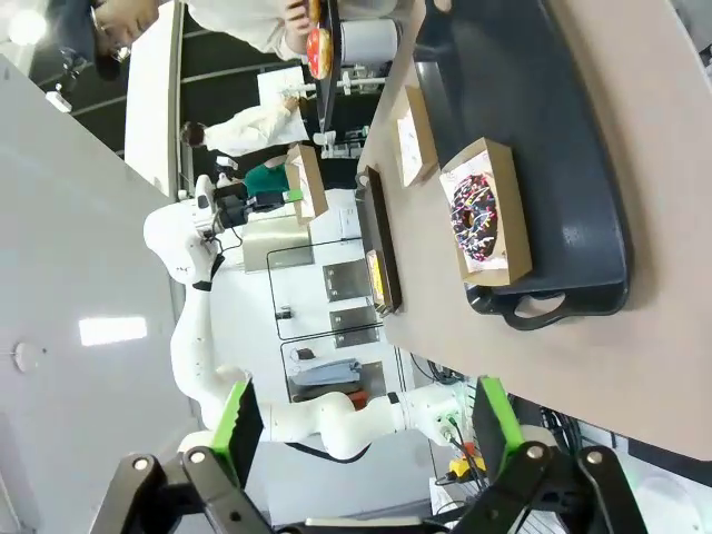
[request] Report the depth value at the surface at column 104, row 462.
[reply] 2.06 m
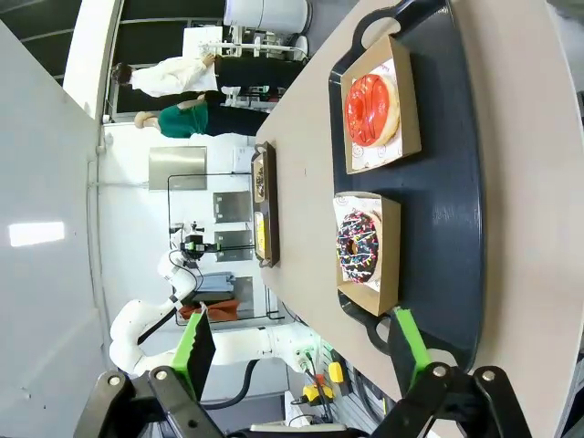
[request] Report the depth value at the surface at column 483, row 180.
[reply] 0.25 m
